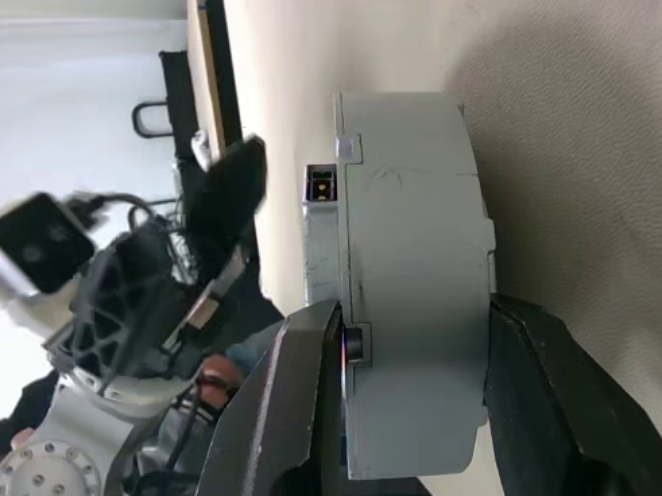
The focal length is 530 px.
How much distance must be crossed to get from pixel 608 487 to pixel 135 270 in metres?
0.187

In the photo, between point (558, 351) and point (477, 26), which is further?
point (477, 26)

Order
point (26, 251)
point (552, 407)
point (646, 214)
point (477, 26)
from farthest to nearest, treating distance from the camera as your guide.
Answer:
point (26, 251) → point (477, 26) → point (646, 214) → point (552, 407)

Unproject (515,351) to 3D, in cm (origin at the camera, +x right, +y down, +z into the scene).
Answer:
(2.7, 1.5, 7.8)

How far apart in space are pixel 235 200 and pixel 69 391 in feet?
0.442

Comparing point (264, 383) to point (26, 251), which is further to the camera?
point (26, 251)

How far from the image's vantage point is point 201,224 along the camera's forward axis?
22.2 cm

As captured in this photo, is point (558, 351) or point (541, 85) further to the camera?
point (541, 85)

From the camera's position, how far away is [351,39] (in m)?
0.224

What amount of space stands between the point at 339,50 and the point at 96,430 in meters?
0.221

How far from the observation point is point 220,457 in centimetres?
6.3

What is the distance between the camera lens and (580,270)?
10.8 cm

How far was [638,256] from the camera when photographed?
3.68 inches

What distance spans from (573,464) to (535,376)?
0.013 m

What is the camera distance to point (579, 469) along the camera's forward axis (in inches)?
2.40

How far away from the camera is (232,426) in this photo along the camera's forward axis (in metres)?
0.066

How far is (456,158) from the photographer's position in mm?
99

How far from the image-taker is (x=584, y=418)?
0.064 m

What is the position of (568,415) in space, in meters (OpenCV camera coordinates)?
(0.029, 0.021, 0.064)

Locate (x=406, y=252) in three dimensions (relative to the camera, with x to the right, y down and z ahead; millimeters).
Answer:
(13, 1, 91)

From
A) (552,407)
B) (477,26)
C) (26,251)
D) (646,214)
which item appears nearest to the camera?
(552,407)

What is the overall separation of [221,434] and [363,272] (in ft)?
0.119
